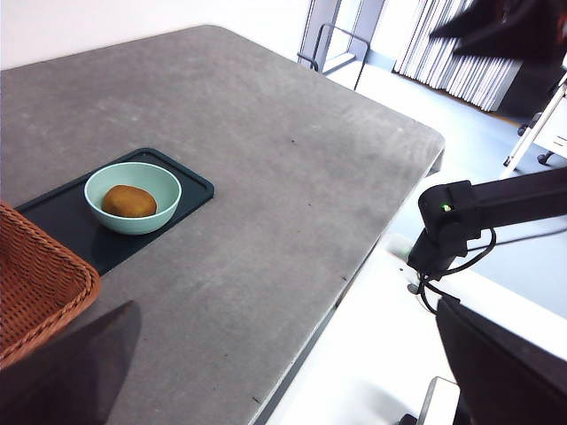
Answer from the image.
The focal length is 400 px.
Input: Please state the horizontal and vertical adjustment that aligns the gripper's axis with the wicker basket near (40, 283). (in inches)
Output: Shift 11.1 inches to the left and 6.4 inches down.
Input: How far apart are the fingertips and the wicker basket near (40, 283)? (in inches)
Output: Around 17.2 inches to the wicker basket near (40, 283).
